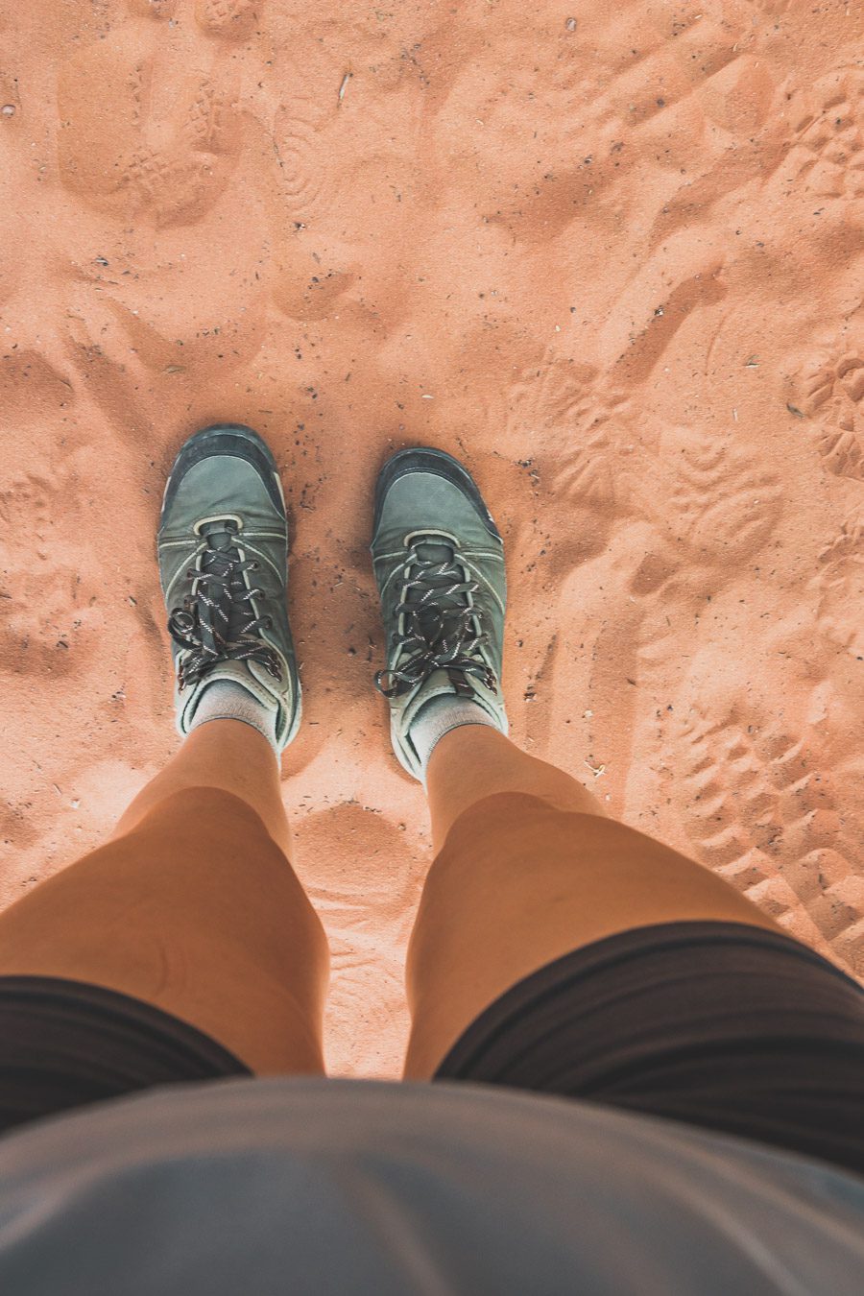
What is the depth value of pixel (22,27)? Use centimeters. 72.8cm
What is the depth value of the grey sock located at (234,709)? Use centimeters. 70.6cm
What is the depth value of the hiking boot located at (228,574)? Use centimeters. 79.2cm
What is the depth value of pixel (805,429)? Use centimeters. 79.5cm
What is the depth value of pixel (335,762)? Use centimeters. 80.1cm
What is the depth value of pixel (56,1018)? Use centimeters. 39.7cm
